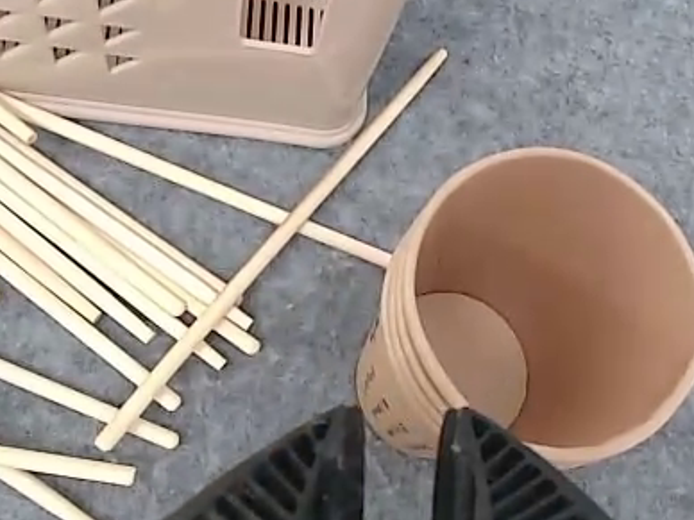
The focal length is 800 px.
**Question:** Which of these two is further from the camera: the tan paper cup @ (553, 285), the spot at pixel (133, 192)?
A) the spot at pixel (133, 192) B) the tan paper cup @ (553, 285)
**Answer:** A

**Question:** Which of these two is further from the camera: the spot at pixel (84, 420), the spot at pixel (632, 47)?
A) the spot at pixel (632, 47) B) the spot at pixel (84, 420)
**Answer:** A

**Question:** Which of these two is further from the camera: the spot at pixel (45, 317), the spot at pixel (617, 13)?
A) the spot at pixel (617, 13) B) the spot at pixel (45, 317)
**Answer:** A

